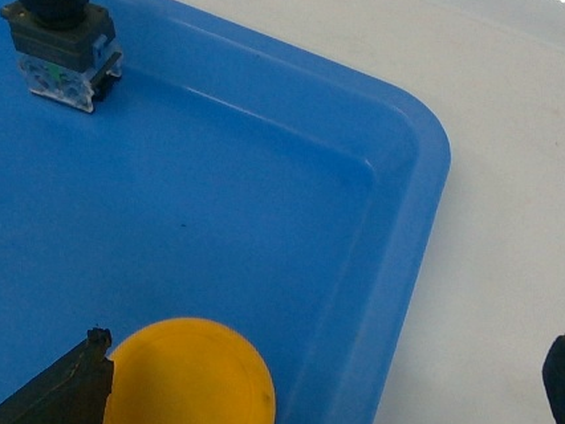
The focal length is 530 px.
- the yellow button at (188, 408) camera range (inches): 4.1
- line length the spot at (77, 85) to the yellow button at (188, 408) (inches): 6.8
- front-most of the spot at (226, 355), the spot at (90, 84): spot at (226, 355)
